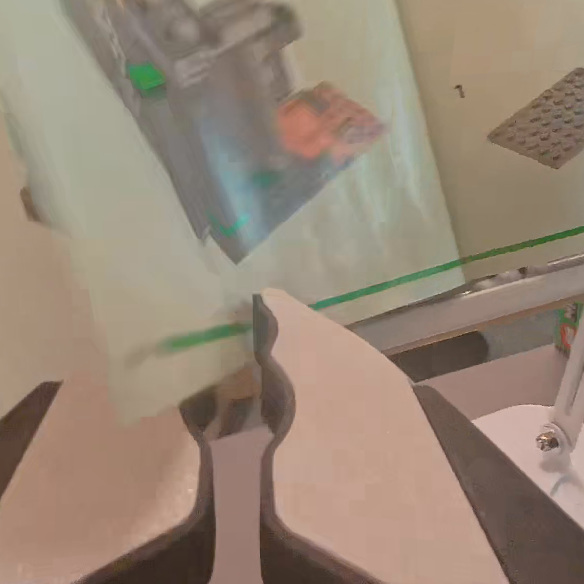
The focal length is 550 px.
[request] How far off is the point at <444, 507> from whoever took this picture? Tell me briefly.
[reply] Maybe 0.074 m.
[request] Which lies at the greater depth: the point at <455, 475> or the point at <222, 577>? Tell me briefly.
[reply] The point at <222, 577>, it's more distant.
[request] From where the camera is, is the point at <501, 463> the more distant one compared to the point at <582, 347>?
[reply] no
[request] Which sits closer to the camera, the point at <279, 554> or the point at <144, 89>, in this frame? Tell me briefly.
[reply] The point at <279, 554> is nearer.
